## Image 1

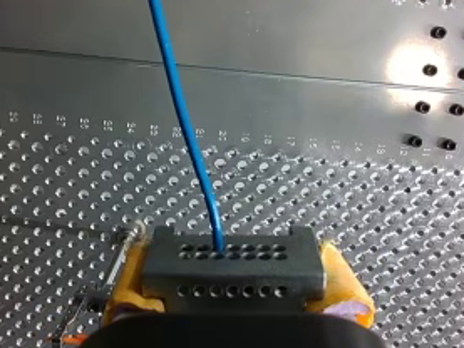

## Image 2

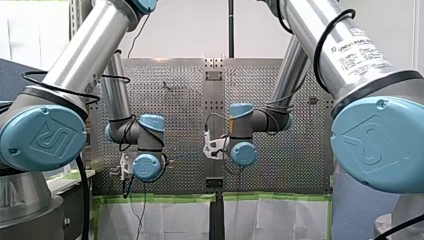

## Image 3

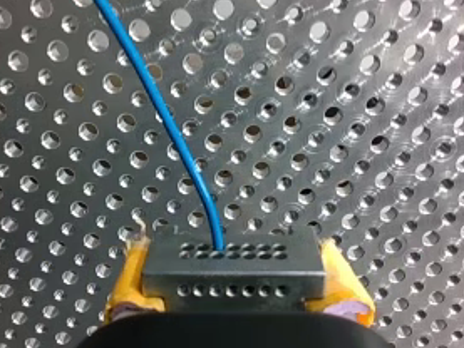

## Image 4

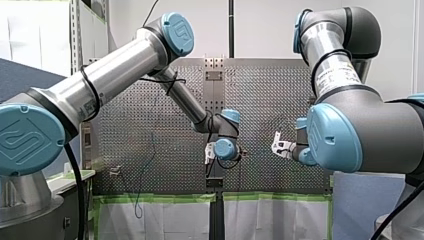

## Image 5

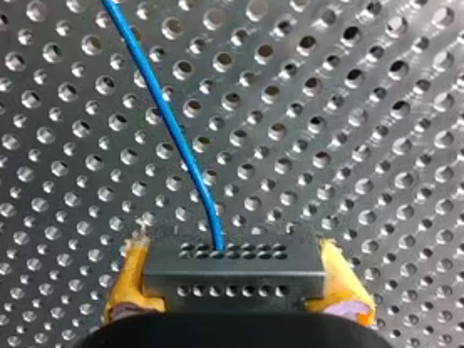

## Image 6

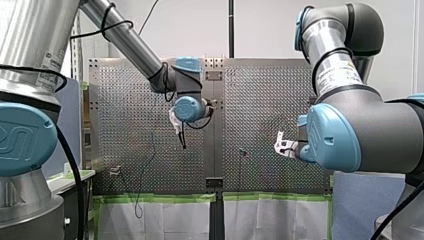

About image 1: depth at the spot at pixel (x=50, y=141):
17 inches
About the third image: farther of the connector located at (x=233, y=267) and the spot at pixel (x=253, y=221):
the spot at pixel (x=253, y=221)
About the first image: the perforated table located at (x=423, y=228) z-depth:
18 inches
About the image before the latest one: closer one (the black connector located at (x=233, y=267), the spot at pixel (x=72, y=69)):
the black connector located at (x=233, y=267)
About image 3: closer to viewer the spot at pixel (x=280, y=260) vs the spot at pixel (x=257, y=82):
the spot at pixel (x=280, y=260)
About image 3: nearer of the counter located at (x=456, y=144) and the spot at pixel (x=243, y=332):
the spot at pixel (x=243, y=332)
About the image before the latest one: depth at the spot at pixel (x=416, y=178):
11 inches
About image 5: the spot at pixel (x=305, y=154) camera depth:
10 inches
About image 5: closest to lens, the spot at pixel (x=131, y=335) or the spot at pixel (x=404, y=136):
the spot at pixel (x=131, y=335)
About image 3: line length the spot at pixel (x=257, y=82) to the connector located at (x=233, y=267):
6 inches
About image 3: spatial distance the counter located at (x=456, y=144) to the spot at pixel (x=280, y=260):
7 inches
